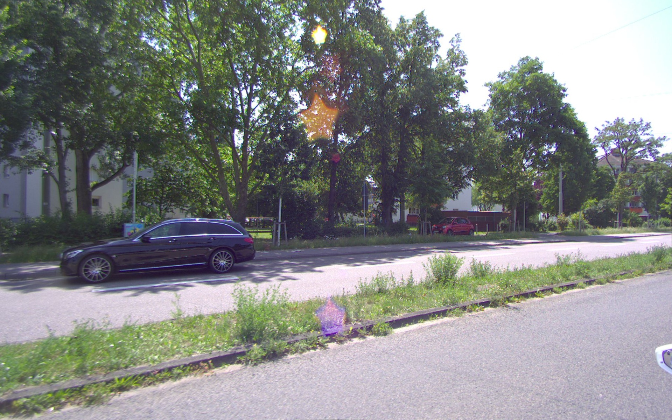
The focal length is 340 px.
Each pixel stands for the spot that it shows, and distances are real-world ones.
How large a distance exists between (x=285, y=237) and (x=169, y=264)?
3.21 metres

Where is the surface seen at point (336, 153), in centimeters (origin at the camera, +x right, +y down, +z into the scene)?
(-11, -373, 2277)

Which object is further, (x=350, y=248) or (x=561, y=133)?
(x=561, y=133)

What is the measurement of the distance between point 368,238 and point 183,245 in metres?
11.2

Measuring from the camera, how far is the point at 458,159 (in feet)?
86.9

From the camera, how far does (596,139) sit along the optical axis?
5381 cm

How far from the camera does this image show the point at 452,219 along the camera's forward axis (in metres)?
26.6

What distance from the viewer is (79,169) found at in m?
27.9

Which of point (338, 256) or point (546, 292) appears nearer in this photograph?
point (546, 292)

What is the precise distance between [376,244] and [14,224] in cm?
1558

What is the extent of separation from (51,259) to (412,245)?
46.1ft

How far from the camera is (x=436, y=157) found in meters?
25.4

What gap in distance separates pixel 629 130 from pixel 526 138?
2901 centimetres

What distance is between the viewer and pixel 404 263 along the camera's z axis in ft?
34.9

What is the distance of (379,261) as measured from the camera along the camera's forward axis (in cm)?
1101

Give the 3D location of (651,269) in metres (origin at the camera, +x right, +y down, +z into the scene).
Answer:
(8.44, 1.47, 9.29)

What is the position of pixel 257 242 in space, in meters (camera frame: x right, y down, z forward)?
(-2.38, 0.85, 10.09)

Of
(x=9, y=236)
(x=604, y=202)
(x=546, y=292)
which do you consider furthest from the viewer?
(x=604, y=202)

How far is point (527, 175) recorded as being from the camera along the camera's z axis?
26.5 meters

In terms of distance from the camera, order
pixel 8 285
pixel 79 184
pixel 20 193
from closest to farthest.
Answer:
pixel 8 285 < pixel 79 184 < pixel 20 193

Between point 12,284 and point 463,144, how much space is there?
87.7ft

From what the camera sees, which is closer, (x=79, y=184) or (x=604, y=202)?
(x=79, y=184)

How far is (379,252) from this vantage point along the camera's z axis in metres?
14.0
